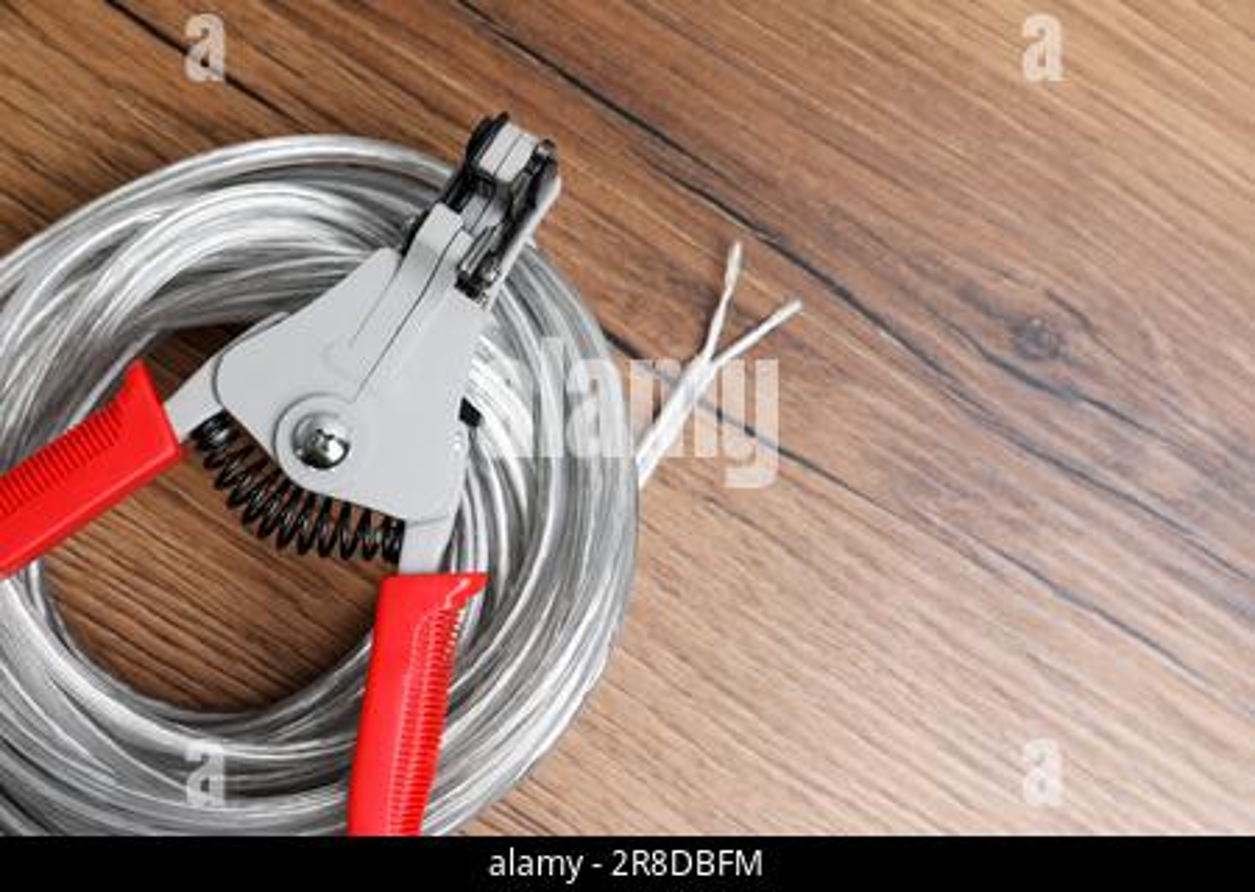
what depth is the ribbed rubber grip located at (405, 701) at
I need it in mm.

around 434 mm

What is the distance between the camera and the exposed white wire located at (704, 369), in mm?

around 502 mm

Camera distance of the coil spring located at (291, 500), in mm?

around 459 mm

What distance is pixel (241, 452) from the camera at, in mm?

around 460 mm

Could you estimate how far pixel (76, 714) is from the camera, in mm?

around 469 mm

How far off is the coil spring located at (291, 500) from the exposed white wire located at (704, 369), in mm?

around 101 mm

